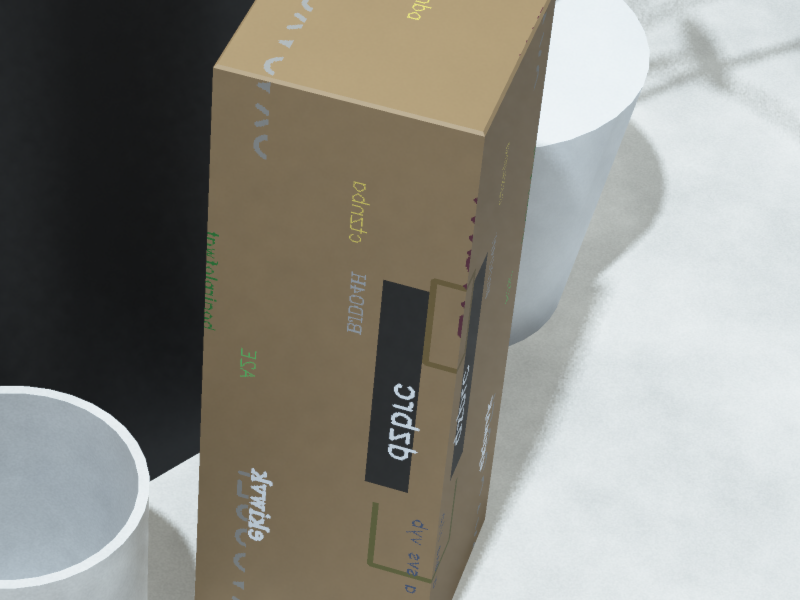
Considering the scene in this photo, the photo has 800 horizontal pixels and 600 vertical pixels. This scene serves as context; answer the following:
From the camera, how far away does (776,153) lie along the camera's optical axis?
1.022 metres

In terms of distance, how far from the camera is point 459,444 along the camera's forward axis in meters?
0.774

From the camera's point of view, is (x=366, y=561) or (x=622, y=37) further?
(x=622, y=37)

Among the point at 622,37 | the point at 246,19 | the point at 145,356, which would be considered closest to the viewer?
the point at 246,19

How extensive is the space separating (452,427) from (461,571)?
0.350ft

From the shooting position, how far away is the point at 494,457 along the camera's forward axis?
0.892 meters

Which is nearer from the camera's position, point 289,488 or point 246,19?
point 246,19

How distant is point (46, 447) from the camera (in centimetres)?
78.9

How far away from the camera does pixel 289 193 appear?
71.3cm

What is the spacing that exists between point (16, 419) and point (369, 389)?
107mm

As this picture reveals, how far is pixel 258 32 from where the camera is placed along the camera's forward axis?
2.312ft

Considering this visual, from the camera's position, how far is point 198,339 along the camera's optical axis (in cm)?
84.8

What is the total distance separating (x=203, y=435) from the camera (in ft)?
2.562

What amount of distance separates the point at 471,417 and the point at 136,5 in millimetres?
152

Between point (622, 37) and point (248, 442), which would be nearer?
point (248, 442)

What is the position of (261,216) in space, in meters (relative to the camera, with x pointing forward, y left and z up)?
(0.721, 0.037, 0.022)

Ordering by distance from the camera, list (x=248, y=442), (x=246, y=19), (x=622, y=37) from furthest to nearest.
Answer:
(x=622, y=37), (x=248, y=442), (x=246, y=19)

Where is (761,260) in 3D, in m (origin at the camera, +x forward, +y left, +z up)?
(0.976, -0.129, 0.014)

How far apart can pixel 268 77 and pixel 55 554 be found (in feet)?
0.647

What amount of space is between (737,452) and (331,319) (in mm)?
215

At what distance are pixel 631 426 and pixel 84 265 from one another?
0.698ft

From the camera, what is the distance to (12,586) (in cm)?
72.2

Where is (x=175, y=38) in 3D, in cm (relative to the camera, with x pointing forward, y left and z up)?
(76.1, 6.2, 7.3)
